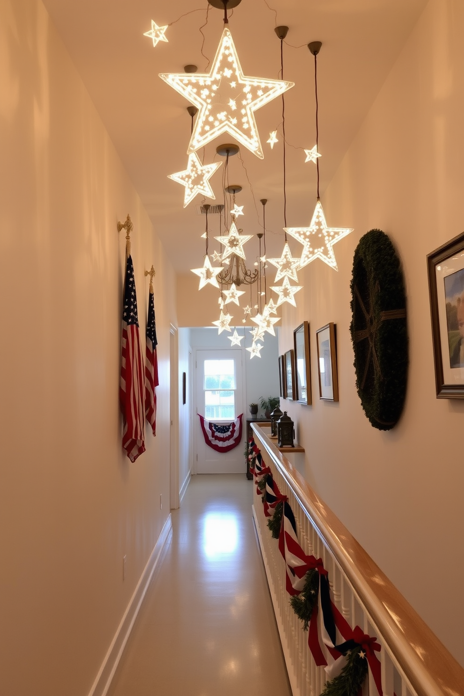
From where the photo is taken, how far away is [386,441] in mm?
2623

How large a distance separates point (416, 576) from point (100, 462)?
163 centimetres

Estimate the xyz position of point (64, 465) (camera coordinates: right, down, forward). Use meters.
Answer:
(-0.69, 0.49, 2.09)

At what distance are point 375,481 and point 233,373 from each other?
6958 mm

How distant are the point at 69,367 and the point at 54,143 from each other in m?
0.92

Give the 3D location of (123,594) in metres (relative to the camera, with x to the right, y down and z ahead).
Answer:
(-0.68, 1.54, 3.15)

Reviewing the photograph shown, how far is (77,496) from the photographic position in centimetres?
225

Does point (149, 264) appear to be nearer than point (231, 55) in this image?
No

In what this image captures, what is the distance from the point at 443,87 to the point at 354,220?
129 centimetres

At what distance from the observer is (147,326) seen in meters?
4.14

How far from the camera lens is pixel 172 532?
554 cm

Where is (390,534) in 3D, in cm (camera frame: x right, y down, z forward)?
(80, 94, 253)

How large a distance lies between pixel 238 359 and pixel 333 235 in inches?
294

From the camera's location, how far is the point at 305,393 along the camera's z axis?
4.80m

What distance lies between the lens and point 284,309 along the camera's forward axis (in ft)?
21.7

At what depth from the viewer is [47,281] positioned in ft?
6.32

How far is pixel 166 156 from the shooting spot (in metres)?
3.34

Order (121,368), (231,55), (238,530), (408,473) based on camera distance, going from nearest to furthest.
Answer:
(231,55)
(408,473)
(121,368)
(238,530)

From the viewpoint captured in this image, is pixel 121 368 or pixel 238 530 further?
pixel 238 530

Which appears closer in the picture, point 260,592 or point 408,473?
point 408,473

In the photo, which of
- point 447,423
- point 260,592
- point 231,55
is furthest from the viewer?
point 260,592

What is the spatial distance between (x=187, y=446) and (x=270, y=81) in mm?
7661

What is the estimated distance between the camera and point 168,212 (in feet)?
14.4
